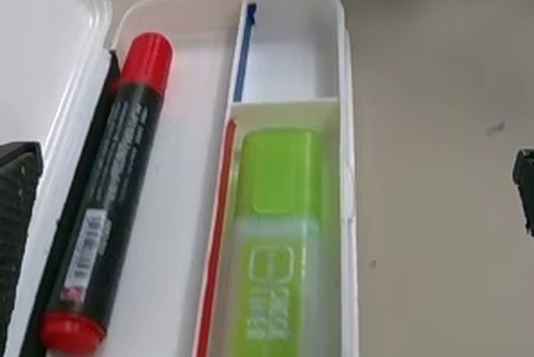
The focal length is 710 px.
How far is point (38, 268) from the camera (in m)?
0.19
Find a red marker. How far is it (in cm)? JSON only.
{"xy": [76, 318], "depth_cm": 18.5}
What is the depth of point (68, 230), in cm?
20.8
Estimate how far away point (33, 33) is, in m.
0.22
